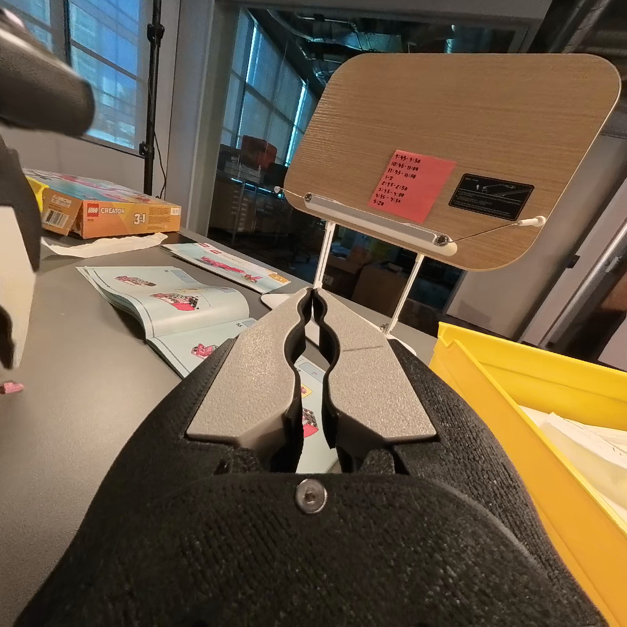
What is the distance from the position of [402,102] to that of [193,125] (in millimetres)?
3508

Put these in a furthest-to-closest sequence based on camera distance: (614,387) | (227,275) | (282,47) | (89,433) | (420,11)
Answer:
(282,47)
(420,11)
(227,275)
(614,387)
(89,433)

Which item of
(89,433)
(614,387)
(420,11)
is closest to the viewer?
(89,433)

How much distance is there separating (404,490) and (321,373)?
0.778 feet

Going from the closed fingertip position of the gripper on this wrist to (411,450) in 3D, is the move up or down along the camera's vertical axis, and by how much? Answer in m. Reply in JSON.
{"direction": "down", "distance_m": 0.046}

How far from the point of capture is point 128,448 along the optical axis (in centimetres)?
6.2

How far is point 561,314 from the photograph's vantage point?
3202 mm

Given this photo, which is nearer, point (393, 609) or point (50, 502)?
point (393, 609)

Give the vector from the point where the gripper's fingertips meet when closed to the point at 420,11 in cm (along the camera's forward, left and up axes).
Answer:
(191.6, -84.4, 236.4)

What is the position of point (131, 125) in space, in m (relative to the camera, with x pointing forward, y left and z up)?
(2.815, 1.948, 2.015)

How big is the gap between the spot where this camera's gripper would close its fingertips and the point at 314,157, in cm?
33.0

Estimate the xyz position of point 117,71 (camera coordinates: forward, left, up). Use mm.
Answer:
(2543, 1899, 2344)

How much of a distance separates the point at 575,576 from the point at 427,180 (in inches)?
13.59

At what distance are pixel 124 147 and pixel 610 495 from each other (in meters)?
3.889

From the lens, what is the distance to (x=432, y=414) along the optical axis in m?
0.069

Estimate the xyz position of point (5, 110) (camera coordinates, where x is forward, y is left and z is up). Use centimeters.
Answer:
(8.9, 10.4, 6.9)

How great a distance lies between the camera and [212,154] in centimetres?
330.7

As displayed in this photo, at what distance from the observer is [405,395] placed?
7.5cm

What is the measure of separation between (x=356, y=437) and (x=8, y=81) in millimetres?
154

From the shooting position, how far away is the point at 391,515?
47 mm

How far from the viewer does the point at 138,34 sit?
2.584 metres

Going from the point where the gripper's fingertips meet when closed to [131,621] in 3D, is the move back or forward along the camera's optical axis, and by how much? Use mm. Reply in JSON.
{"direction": "back", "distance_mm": 116}

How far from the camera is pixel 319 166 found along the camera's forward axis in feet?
1.284

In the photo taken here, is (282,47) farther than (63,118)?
Yes

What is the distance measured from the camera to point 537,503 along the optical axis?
0.363 feet

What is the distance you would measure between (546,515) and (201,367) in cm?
14.5

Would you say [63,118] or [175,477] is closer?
[175,477]
